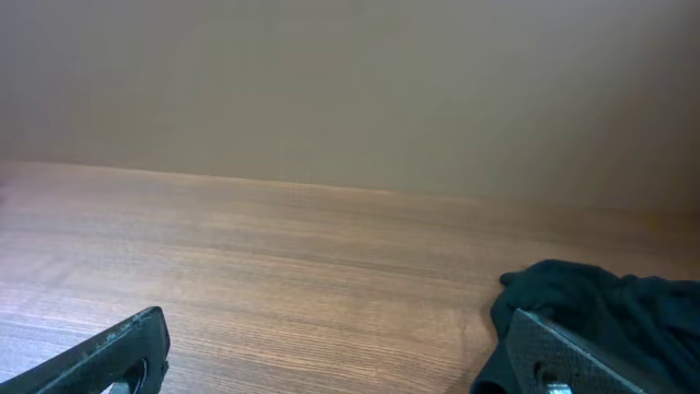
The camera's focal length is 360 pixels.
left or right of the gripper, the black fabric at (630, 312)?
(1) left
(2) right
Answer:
2
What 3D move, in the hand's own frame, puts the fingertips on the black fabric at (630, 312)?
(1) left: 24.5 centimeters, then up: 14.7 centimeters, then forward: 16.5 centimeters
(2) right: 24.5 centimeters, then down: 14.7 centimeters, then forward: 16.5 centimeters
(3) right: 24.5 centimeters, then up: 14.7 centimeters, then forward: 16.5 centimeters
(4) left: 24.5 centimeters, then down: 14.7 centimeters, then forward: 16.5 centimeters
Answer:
2
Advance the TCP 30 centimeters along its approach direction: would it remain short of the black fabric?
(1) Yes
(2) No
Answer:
2
